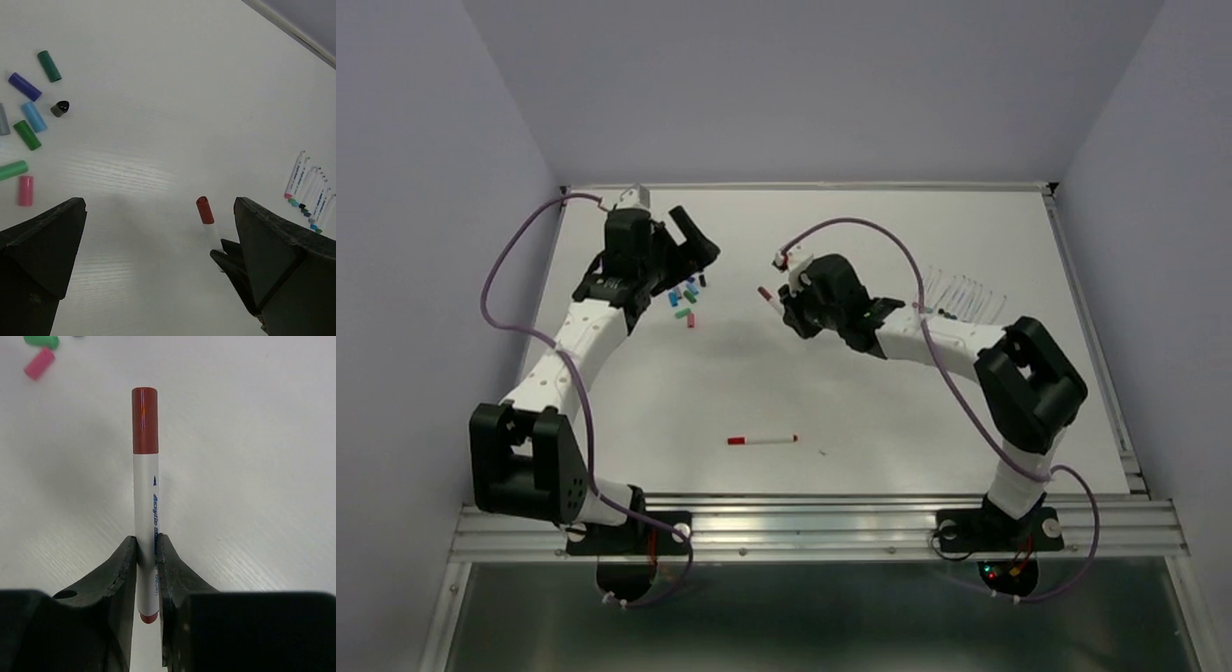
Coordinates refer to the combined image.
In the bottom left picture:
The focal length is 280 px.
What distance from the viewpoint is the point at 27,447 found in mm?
236

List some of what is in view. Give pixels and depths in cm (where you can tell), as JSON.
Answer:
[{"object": "green cap", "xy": [41, 341]}, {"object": "pink cap", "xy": [39, 363], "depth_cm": 24.1}, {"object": "pen", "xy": [146, 500], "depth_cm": 13.3}]

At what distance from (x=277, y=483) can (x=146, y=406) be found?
147 mm

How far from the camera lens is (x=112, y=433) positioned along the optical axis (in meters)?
0.24

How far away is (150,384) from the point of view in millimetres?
239

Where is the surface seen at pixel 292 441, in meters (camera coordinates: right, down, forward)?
(0.103, -0.052, 0.232)

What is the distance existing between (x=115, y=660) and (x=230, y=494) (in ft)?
0.58

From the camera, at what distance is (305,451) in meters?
0.23

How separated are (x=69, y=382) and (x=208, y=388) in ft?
0.40

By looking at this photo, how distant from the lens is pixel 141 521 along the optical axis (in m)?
0.14

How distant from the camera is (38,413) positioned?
0.24 m

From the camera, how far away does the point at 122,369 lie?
0.791 ft

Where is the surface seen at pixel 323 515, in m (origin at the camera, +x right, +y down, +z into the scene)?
(0.125, 0.009, 0.226)

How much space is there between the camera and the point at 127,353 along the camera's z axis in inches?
9.54

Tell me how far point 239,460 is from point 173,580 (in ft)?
0.55
